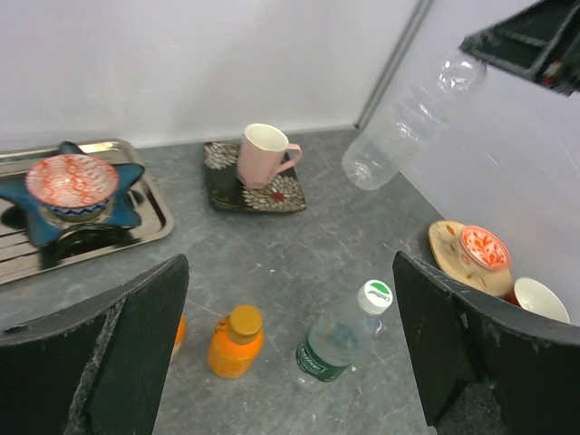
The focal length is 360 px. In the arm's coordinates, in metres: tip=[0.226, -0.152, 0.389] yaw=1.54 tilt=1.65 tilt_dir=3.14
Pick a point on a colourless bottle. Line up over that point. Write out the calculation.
Colourless bottle: pixel (404, 128)
Going straight down, the gripper lands: below the image
Gap right in the image ≈ 0.138 m
Gap up in the image ≈ 0.243 m
Image right, in the arm's axes = (cos(yaw), sin(yaw)) = (cos(1.54), sin(1.54)) = (0.031, 1.000)
Image up, in the arm's axes = (-sin(yaw), cos(yaw)) = (-1.000, 0.031)
Move = gap right * image right + gap up * image up = 0.138 * (0.031, 1.000) + 0.243 * (-1.000, 0.031) = (-0.239, 0.146) m
Target = tip + move = (0.226, -0.152) + (-0.239, 0.146) = (-0.013, -0.006) m
Length of the move = sqrt((-0.239)^2 + 0.146^2) = 0.280 m
Lined up before moving (within 0.02 m)? 0.280 >= 0.02, so no
